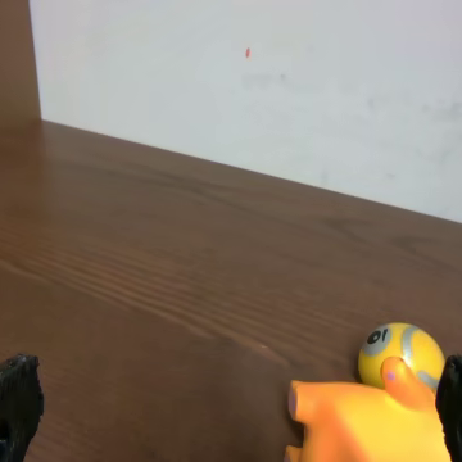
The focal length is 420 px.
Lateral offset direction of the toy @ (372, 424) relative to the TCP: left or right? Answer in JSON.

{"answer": "right"}

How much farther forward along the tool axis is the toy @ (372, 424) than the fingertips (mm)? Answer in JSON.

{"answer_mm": 77}

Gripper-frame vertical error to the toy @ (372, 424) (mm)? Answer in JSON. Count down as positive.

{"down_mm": 110}

